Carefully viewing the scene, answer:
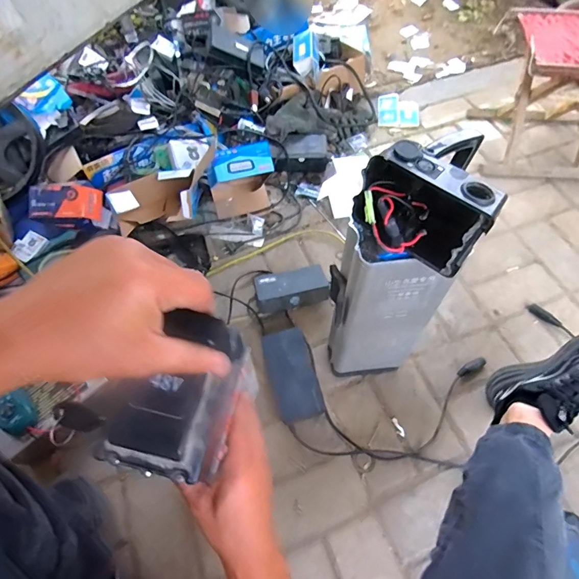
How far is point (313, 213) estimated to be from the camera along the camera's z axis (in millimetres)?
993

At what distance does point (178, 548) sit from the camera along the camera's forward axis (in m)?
0.627

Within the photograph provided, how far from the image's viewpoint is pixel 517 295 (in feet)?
2.801

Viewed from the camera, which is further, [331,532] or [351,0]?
[351,0]

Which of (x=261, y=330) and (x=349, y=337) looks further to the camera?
(x=261, y=330)

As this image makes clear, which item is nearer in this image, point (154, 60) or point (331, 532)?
point (331, 532)

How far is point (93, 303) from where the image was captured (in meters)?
0.200

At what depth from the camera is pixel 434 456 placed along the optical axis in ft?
2.282

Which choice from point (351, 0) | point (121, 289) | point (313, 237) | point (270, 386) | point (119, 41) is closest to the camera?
point (121, 289)

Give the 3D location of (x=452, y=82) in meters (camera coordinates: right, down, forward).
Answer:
(0.523, -0.666, 1.243)

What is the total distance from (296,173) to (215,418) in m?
0.818

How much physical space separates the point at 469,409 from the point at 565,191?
66.2cm

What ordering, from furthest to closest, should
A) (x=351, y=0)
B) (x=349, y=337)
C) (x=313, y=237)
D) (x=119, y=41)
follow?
(x=351, y=0), (x=119, y=41), (x=313, y=237), (x=349, y=337)

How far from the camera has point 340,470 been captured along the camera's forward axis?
69.0 centimetres

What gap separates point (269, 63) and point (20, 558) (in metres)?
1.223

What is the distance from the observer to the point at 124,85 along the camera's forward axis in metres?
1.027

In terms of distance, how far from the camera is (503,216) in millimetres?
972

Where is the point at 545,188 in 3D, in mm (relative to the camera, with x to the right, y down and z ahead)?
(668, -263, 1008)

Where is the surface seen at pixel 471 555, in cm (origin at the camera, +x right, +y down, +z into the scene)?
(18.7, 27.4, 39.8)

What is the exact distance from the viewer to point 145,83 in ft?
3.412

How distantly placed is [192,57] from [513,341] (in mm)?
1092

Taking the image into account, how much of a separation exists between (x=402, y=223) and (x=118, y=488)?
0.652 metres

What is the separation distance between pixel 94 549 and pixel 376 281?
1.588 feet
